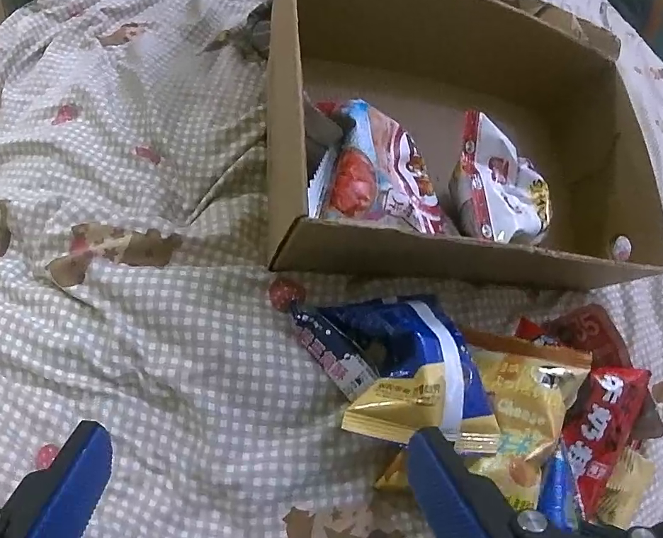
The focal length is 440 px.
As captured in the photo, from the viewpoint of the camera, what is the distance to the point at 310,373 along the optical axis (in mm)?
222

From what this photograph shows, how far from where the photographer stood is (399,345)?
197mm

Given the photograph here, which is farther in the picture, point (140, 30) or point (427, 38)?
point (140, 30)

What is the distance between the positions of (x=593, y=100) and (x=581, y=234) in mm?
121

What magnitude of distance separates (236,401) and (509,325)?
0.18 metres

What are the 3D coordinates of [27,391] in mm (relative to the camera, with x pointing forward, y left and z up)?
(181, 157, -62)

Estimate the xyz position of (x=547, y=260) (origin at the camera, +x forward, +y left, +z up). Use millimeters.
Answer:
(219, -119, 7)

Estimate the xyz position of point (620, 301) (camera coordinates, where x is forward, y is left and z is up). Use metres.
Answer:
(0.318, -0.254, -0.020)

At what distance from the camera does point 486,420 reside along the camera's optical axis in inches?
7.22

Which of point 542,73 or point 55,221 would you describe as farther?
point 542,73

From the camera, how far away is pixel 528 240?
24.5 cm

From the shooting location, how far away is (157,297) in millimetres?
216

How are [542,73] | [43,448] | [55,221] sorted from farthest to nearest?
[542,73] > [55,221] > [43,448]

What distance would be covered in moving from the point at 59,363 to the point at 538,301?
0.31 m

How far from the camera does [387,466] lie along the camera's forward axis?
211 mm

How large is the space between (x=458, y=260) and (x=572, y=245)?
18.0 cm

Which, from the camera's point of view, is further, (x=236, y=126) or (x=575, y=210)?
(x=575, y=210)

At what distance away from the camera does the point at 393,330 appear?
199mm

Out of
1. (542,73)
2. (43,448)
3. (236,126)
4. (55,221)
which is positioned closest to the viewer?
(43,448)

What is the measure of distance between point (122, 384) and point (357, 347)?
0.12m

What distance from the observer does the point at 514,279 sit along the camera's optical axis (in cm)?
27.2

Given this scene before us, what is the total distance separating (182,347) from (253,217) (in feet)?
0.32

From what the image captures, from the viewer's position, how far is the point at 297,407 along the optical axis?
213 millimetres
